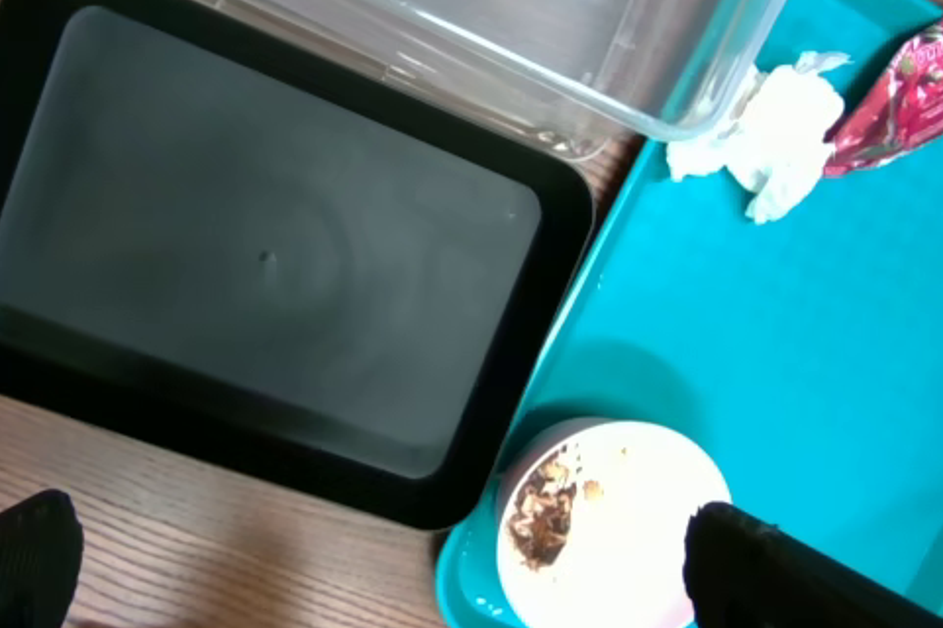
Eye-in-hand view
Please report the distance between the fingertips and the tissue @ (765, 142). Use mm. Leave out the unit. 309
